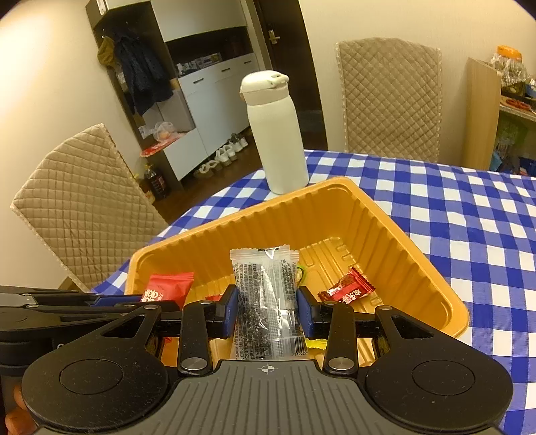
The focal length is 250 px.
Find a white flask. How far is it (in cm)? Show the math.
Position in the image: (276, 134)
Endpoints: (253, 136), (299, 126)
Apparent size = √((299 - 253)² + (136 - 126)²) = 47 px
Physical size ≈ 6.7 cm
Depth = focal length × physical size / apparent size = 250 × 6.7 / 47 = 35.6 cm
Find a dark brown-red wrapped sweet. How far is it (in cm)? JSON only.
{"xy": [347, 290], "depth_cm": 22.7}
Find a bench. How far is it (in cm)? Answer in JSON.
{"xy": [469, 218], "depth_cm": 25.9}
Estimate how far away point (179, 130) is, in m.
2.020
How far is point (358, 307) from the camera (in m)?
0.226
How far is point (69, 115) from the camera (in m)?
1.286
